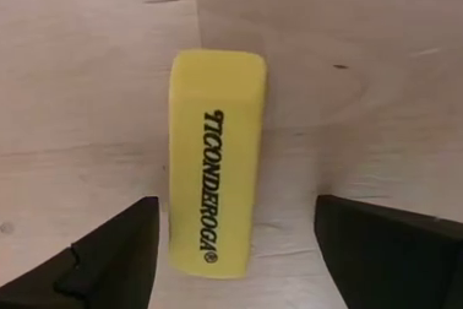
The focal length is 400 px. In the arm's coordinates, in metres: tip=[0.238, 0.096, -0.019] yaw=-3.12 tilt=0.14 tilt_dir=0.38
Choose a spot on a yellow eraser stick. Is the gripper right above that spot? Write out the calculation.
Yellow eraser stick: pixel (218, 178)
Spot straight below the gripper: (243, 214)
Gap right in the image ~ -0.006 m
Gap up in the image ~ 0.016 m
Image right, in the arm's axes = (cos(yaw), sin(yaw)) = (cos(-3.12), sin(-3.12)) = (-1.000, -0.022)
Image up, in the arm's axes = (-sin(yaw), cos(yaw)) = (0.022, -1.000)
Move = gap right * image right + gap up * image up = -0.006 * (-1.000, -0.022) + 0.016 * (0.022, -1.000) = (0.006, -0.016) m
New position = tip + move = (0.238, 0.096) + (0.006, -0.016) = (0.244, 0.080) m
Length of the move = sqrt(0.006**2 + (-0.016)**2) = 0.017 m
Lined up (within 0.02 m)? 0.017 < 0.02, so yes
